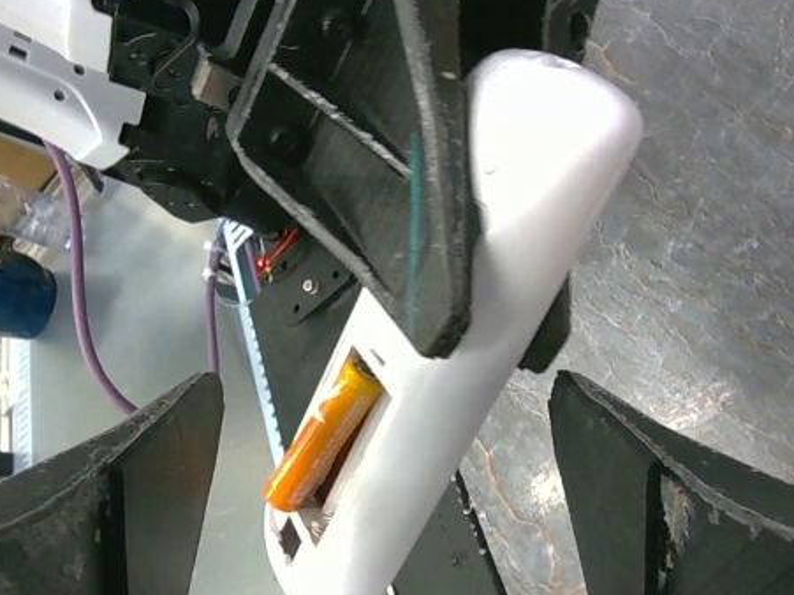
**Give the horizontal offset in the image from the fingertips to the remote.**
26 mm to the right, approximately.

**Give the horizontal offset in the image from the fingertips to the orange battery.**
13 mm to the left, approximately.

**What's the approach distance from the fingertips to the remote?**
Still 9 mm.

